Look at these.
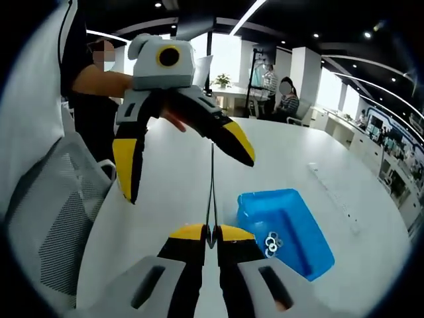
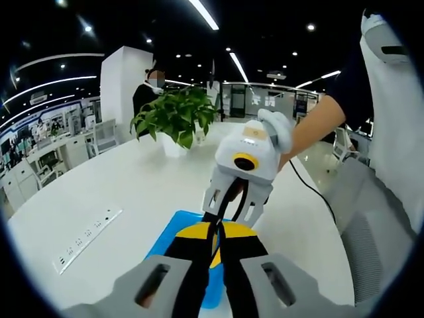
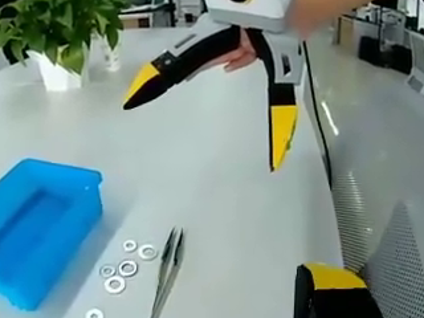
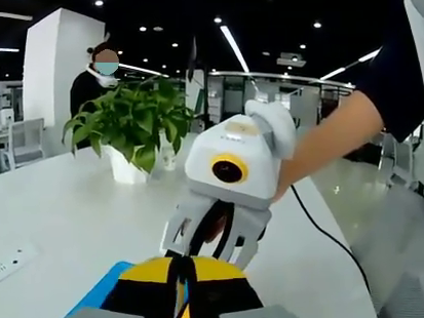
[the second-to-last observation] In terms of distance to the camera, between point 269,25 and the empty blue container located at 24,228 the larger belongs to the empty blue container located at 24,228.
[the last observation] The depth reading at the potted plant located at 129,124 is 0.5 meters.
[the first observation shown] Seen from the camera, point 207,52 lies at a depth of 0.7 meters.
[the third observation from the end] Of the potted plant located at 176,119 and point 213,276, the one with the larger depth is the potted plant located at 176,119.
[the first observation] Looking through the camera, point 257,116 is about 2.2 meters away.
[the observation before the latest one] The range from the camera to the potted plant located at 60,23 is 0.5 meters.
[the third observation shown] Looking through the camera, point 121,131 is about 0.5 meters away.
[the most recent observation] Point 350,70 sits 4.8 meters from the camera.
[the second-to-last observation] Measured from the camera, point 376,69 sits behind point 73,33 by 3.7 meters.
